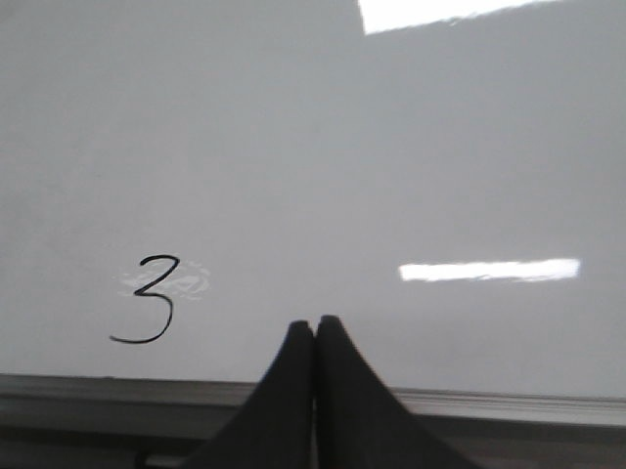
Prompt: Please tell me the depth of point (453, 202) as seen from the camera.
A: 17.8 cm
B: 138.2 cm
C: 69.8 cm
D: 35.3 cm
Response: D

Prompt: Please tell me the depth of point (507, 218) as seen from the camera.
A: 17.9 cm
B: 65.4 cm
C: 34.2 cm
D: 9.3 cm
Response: C

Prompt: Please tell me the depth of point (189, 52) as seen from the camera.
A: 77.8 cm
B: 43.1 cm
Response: B

